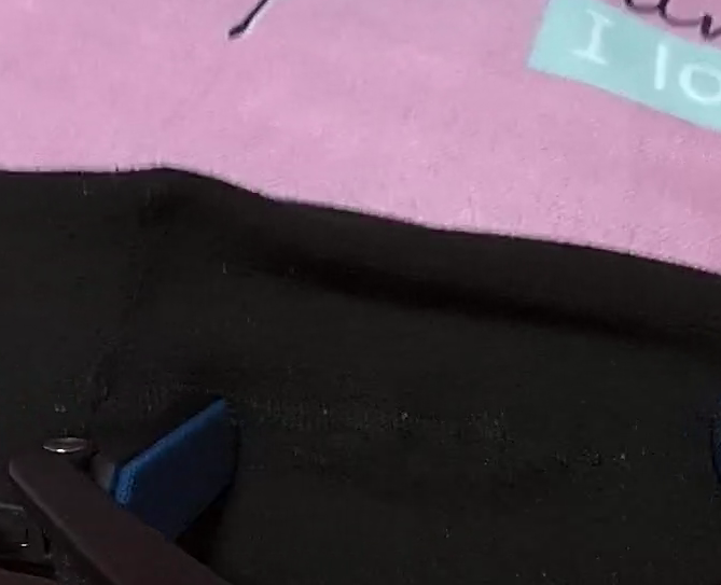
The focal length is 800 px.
How far do you reckon the surface at (x=527, y=167) is from the surface at (x=170, y=192)? Answer in a sentence.
Answer:
It comes to 3.8 inches.
How far do you reckon the surface at (x=252, y=432) is from the surface at (x=439, y=575)? Answer in a sentence.
Answer:
It comes to 1.8 inches.
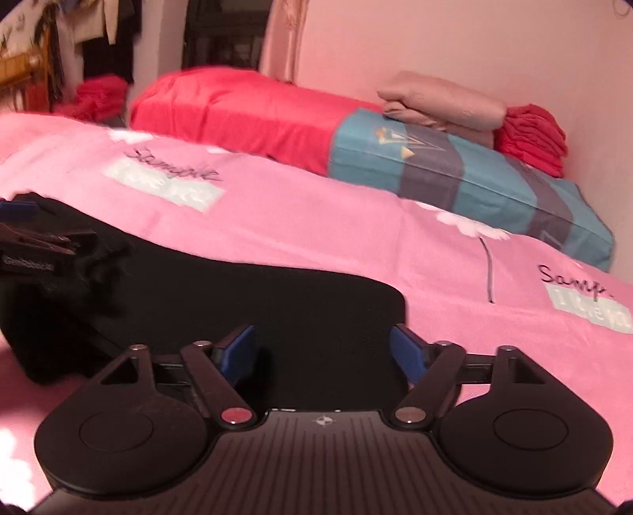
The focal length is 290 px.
How far do you reckon the surface at (x=381, y=112) is from the surface at (x=340, y=311)? Answer in a sentence.
Answer:
It comes to 43.2 inches.
How far do you reckon the surface at (x=462, y=100) is from the surface at (x=263, y=250)? Answer in a sentence.
Answer:
It comes to 38.7 inches.
